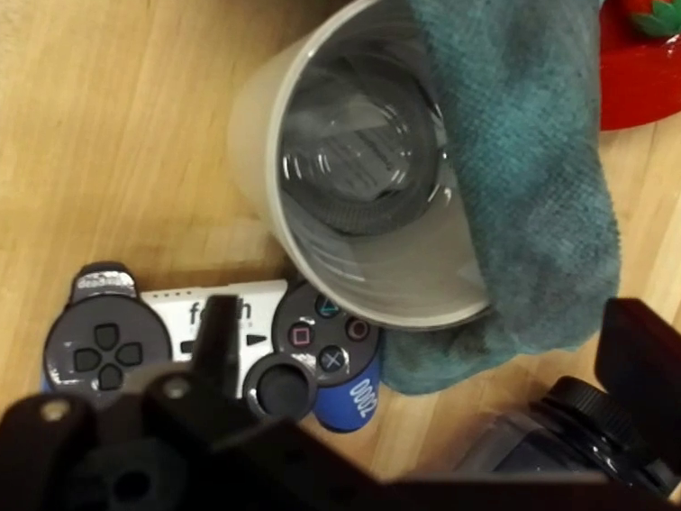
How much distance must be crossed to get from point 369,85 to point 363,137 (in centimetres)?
2.2

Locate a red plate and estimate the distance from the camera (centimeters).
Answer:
(651, 98), 32.6 centimeters

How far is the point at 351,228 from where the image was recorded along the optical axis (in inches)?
10.65

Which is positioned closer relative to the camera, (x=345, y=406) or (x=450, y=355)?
(x=450, y=355)

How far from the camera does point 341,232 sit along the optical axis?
0.899 feet

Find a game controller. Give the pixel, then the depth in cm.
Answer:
(109,342), 24.7 cm

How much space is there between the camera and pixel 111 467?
10.7 cm

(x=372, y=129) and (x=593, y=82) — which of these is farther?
(x=372, y=129)

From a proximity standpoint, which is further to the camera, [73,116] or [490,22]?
[73,116]

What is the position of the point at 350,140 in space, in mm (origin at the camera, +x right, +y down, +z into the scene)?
(4, -45, 258)

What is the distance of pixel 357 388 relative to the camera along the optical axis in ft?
0.934

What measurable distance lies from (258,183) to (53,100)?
123 millimetres

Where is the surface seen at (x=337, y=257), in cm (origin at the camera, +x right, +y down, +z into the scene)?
(-0.1, 0.1, 24.1)

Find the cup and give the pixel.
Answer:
(254,135)

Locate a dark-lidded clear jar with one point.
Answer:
(589, 414)

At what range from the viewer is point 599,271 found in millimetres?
189

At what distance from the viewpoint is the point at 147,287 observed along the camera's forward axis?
0.958ft

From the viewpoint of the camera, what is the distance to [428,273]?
0.741 ft

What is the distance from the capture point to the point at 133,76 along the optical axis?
0.895 ft

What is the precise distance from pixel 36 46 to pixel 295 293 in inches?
5.70

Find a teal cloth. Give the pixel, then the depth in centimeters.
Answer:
(525, 132), 17.1 centimeters

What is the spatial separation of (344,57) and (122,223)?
12.2cm
